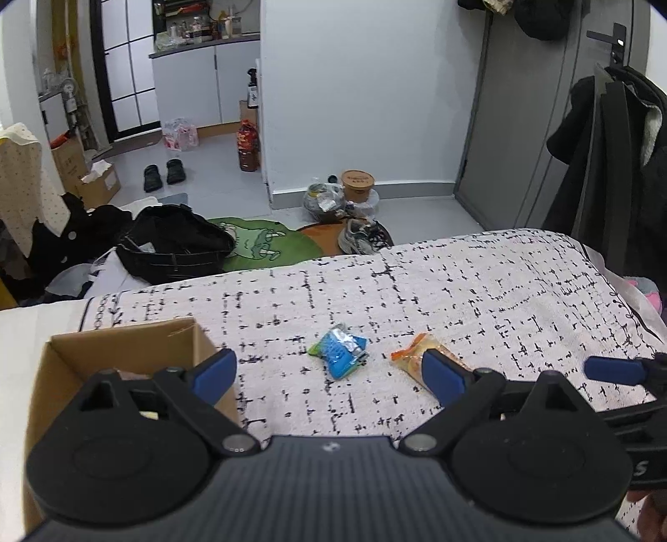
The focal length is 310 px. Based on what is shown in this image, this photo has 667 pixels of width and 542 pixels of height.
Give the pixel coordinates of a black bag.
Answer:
[175,244]

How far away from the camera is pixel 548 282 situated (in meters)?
0.358

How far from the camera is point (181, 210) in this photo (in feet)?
3.146

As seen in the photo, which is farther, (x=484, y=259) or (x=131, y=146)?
(x=131, y=146)

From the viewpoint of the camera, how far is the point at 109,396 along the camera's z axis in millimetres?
74

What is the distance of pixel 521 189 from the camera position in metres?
1.035

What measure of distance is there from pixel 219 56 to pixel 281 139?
4.101ft

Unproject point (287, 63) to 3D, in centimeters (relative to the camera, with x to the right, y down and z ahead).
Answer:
(-16.0, -82.1, 97.6)

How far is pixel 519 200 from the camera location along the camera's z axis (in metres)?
1.060

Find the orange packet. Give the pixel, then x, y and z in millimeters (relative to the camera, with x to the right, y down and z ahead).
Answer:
(411, 357), at (76, 73, 276)

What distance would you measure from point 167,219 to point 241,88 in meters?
1.558

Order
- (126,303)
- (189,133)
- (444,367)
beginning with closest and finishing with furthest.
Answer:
(444,367)
(126,303)
(189,133)

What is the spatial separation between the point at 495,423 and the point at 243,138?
1666mm

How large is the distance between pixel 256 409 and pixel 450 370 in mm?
211

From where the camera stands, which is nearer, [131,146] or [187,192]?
[187,192]

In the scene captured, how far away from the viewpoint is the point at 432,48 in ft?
3.173

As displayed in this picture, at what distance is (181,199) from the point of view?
4.583 feet

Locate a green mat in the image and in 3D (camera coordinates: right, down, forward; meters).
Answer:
(259, 246), at (-0.264, -0.118, 1.140)

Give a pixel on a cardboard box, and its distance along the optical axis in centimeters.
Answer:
[125,346], 20.6 centimeters

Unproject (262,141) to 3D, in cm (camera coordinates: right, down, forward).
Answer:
(-30.8, -62.1, 129.6)

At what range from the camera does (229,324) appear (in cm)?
32.9
